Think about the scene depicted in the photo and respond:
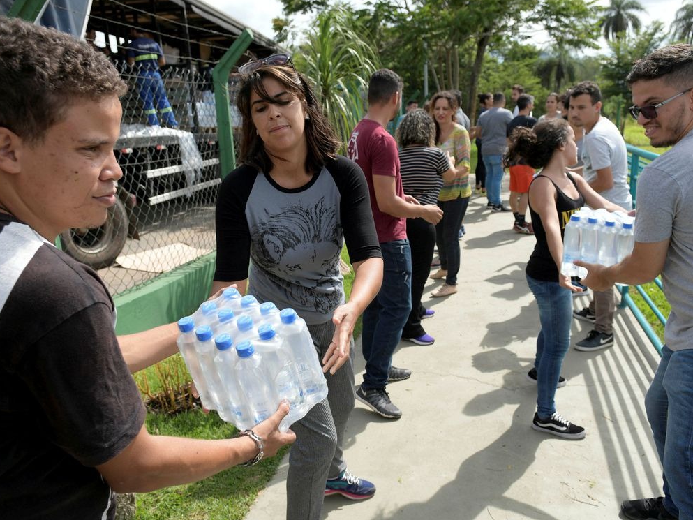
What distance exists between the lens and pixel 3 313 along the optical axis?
3.15ft

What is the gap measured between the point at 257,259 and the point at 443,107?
4154mm

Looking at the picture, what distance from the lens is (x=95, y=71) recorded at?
110 centimetres

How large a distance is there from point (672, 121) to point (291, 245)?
1569 millimetres

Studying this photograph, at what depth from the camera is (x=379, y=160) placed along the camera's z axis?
3582 millimetres

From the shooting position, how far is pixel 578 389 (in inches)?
153

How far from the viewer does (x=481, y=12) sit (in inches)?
688

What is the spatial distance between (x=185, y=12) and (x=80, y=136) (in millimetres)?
9106

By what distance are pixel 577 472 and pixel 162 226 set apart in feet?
19.7

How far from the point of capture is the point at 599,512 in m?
2.69

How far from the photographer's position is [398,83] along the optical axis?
4023 millimetres

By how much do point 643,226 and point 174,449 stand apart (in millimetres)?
1792

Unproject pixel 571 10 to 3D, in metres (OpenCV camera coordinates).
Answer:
(7.99, -8.83, 19.23)

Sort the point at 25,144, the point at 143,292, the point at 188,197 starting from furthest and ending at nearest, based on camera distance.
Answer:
the point at 188,197 → the point at 143,292 → the point at 25,144

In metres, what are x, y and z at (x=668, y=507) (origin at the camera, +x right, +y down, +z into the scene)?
(1.54, 1.18, 2.57)

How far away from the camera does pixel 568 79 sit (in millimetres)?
68475

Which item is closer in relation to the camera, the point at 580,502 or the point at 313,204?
the point at 313,204

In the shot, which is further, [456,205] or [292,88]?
[456,205]

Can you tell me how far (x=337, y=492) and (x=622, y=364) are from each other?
8.48ft

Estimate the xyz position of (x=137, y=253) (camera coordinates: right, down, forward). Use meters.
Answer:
(-2.26, -0.07, 6.04)

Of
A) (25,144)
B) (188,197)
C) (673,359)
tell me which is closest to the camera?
(25,144)

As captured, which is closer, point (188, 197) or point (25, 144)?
point (25, 144)

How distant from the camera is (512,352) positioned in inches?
177
